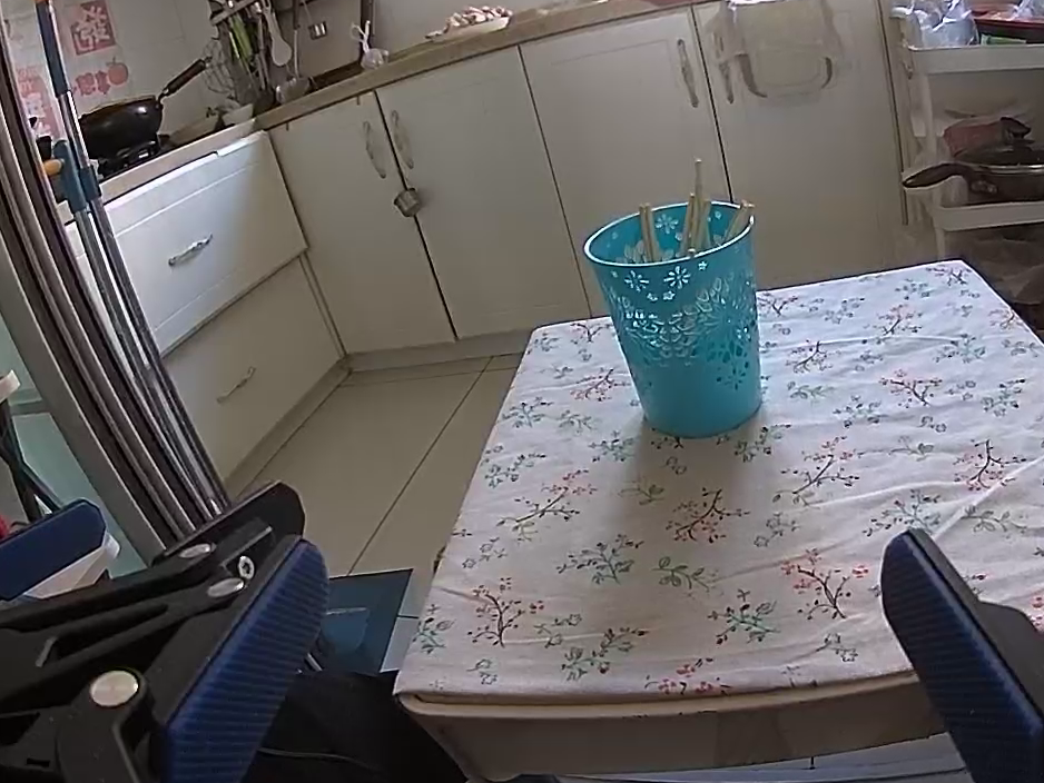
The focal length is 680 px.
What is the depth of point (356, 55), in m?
1.758
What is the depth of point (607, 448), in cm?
55.3
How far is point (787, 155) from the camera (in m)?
1.324
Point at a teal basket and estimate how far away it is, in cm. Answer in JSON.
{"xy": [682, 317], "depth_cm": 48.2}
